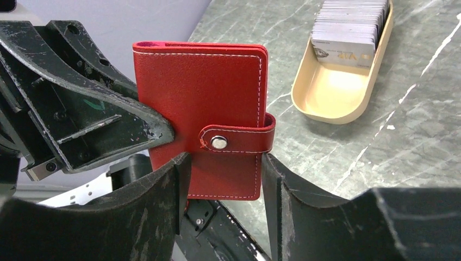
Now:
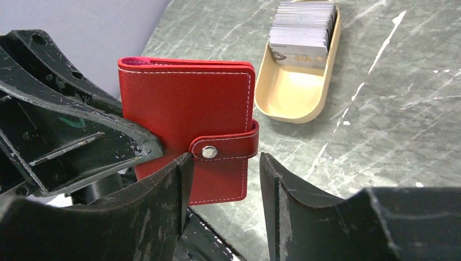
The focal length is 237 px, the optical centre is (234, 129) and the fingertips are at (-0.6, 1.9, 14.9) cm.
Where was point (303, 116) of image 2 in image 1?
[341, 117]
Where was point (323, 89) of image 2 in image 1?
[366, 90]
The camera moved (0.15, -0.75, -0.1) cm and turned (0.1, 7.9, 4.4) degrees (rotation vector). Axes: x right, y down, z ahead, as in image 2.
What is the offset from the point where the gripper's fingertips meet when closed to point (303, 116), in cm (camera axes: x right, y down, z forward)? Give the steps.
Match in image 1: (341, 117)
Lens distortion: small
With the camera's turn undone = (341, 117) rotated by (-0.1, -7.9, -4.4) degrees = (303, 111)
Shift in y = 111 - 116 = -5 px, too small to triangulate
Depth ≈ 32.3 cm
Right of the camera = (x - centre x) · depth / focal length = (303 - 234) · 32.3 / 237 = 9.4 cm
Down from the camera = (y - centre y) · depth / focal length = (116 - 129) · 32.3 / 237 = -1.8 cm
Offset = (right, down, depth) - fingertips = (9.4, -1.8, 32.3) - (-0.6, 1.9, 14.9) = (10.0, -3.7, 17.4) cm
Between the fingers? no
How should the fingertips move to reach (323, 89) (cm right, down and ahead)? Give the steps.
Match in image 1: (366, 90)
Lens distortion: small
With the camera's turn undone = (366, 90) rotated by (-0.1, -7.9, -4.4) degrees = (323, 85)
Shift in y = 85 - 89 = -4 px, too small to triangulate
Depth ≈ 31.8 cm
Right of the camera = (x - centre x) · depth / focal length = (323 - 234) · 31.8 / 237 = 11.9 cm
Down from the camera = (y - centre y) · depth / focal length = (89 - 129) · 31.8 / 237 = -5.4 cm
Offset = (right, down, depth) - fingertips = (11.9, -5.4, 31.8) - (-0.6, 1.9, 14.9) = (12.5, -7.3, 16.9) cm
Between the fingers? no
